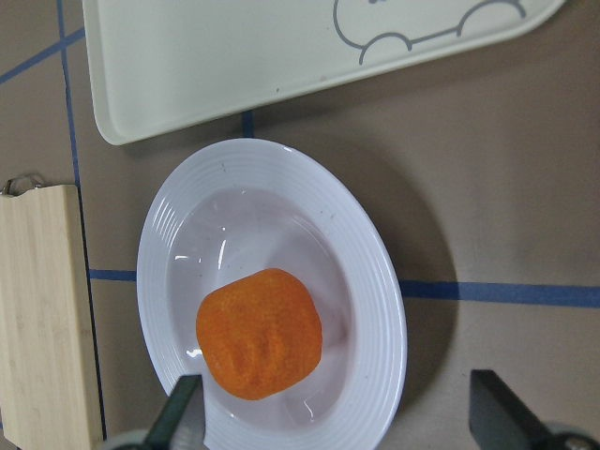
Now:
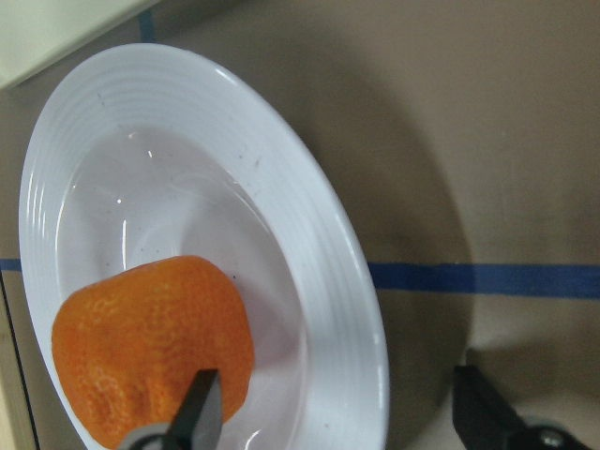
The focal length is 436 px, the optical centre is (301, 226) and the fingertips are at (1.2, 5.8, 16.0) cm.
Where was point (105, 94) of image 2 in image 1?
[227, 165]
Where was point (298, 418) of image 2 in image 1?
[349, 374]
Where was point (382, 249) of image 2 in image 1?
[403, 272]
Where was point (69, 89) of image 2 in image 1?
[199, 159]
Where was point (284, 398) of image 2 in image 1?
[337, 367]
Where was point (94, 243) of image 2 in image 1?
[194, 259]
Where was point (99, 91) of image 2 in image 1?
[223, 162]
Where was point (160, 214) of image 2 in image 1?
[248, 242]
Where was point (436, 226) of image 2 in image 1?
[436, 259]
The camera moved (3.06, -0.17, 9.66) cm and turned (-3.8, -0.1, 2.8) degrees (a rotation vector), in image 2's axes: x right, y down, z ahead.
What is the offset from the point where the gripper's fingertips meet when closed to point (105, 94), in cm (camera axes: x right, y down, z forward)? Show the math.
Same point in image 1: (227, 165)
Lens distortion: small
With the camera's turn undone = (227, 165) rotated by (3.8, 0.1, -2.8) degrees = (223, 139)
Parallax in x = 223 - 105 = 118 px
Pixels from centre = 223 - 301 = -78 px
Depth = (focal length * move right - pixels from centre * move ahead) / parallax = (436 * 3.06 - (-78) * 9.66) / 118 = (1334.16 - (-753.48)) / 118 = 2087.64 / 118 = 17.7 cm
Right of the camera = (x - centre x) * depth / focal length = (105 - 301) * 17.7 / 436 = -8.0 cm
Down from the camera = (y - centre y) * depth / focal length = (94 - 226) * 17.7 / 436 = -5.4 cm
From the fingertips = (right, down, depth) - fingertips = (-8.0, -5.4, 17.7) - (1.2, 5.8, 16.0) = (-9.2, -11.2, 1.7) cm
Between the fingers? no
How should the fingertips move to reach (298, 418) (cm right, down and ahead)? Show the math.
Same point in image 1: (349, 374)
Lens distortion: small
With the camera's turn undone = (349, 374) rotated by (3.8, 0.1, -2.8) degrees = (355, 340)
Parallax in y = 340 - 418 = -78 px
Pixels from centre = 340 - 226 = 114 px
Depth = (focal length * move down - pixels from centre * move ahead) / parallax = (436 * (-0.17) - 114 * 9.66) / (-78) = (-74.12 - 1101.24) / (-78) = -1175.36 / (-78) = 15.1 cm
Right of the camera = (x - centre x) * depth / focal length = (298 - 301) * 15.1 / 436 = -0.1 cm
Down from the camera = (y - centre y) * depth / focal length = (418 - 226) * 15.1 / 436 = 6.6 cm
From the fingertips = (right, down, depth) - fingertips = (-0.1, 6.6, 15.1) - (1.2, 5.8, 16.0) = (-1.3, 0.8, -0.9) cm
Between the fingers? yes
